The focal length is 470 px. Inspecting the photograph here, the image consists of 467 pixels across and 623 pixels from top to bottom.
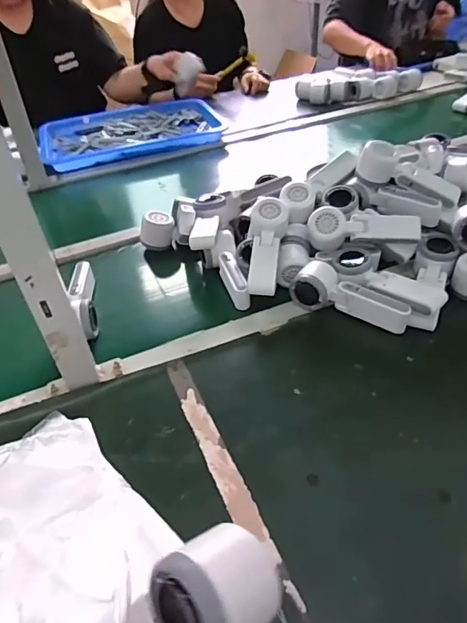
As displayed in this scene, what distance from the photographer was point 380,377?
1.931 ft

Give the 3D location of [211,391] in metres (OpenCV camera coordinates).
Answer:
(-0.028, 0.101, 0.595)

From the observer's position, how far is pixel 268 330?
66.5cm

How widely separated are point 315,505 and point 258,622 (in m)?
0.224

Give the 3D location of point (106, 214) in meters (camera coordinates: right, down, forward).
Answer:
(-0.321, -0.245, 1.203)

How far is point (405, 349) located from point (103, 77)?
1.386 metres

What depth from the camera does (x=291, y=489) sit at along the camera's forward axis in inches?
19.10

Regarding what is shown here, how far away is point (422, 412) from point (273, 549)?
242mm

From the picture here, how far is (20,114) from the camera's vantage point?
1.043 metres

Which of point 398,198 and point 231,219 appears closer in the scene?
point 398,198

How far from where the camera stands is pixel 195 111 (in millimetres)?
1401

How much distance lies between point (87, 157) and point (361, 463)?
0.995 meters

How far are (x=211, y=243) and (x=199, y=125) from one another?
2.324ft

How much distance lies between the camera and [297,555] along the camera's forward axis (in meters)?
0.439

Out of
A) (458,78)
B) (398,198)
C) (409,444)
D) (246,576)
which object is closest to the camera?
(246,576)

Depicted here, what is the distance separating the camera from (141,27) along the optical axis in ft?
5.282

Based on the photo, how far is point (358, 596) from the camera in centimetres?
40.8

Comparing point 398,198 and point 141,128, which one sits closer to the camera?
point 398,198

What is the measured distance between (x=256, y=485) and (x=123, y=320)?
357 millimetres

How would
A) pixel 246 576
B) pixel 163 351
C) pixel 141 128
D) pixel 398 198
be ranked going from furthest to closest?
pixel 141 128
pixel 398 198
pixel 163 351
pixel 246 576

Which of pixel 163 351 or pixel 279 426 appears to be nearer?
pixel 279 426

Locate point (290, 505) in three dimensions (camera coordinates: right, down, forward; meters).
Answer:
(0.057, 0.195, 0.472)

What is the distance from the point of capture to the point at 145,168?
3.882ft
